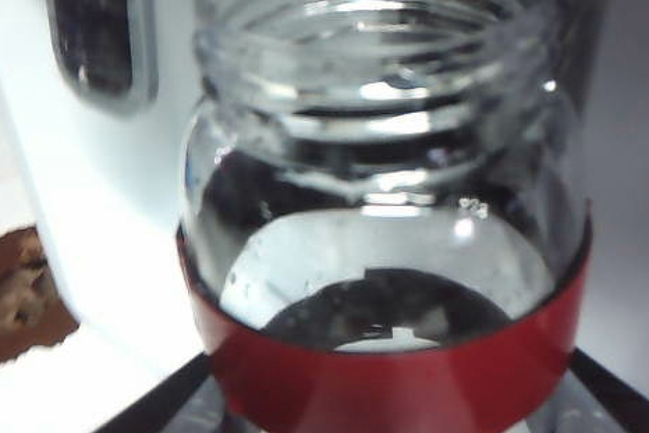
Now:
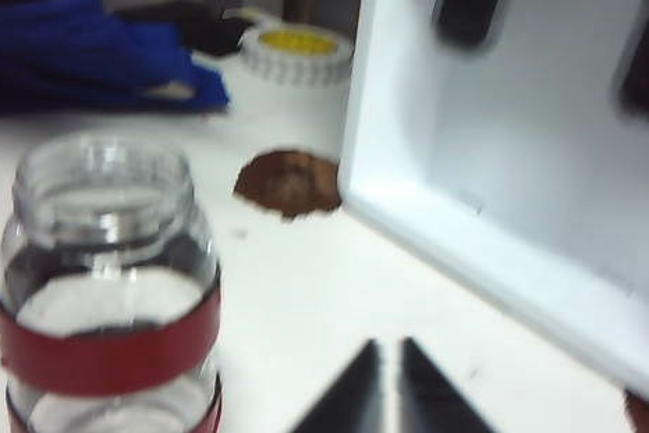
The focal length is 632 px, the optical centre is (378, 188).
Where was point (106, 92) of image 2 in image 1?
out of view
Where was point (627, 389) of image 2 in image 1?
out of view
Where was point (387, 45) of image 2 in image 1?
[39, 90]
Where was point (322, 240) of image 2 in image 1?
[23, 413]
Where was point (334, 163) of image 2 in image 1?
hidden
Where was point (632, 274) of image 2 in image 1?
hidden
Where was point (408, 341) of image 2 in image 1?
out of view
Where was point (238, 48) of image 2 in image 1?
hidden
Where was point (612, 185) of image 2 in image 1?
hidden
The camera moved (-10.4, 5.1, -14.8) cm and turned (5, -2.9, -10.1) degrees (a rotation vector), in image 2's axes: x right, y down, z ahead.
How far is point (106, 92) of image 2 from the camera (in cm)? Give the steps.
Same point in image 1: out of view, so can't triangulate
Estimated depth ≈ 49.6 cm
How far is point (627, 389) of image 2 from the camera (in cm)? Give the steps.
Same point in image 1: out of view, so can't triangulate
Estimated depth ≈ 31.9 cm
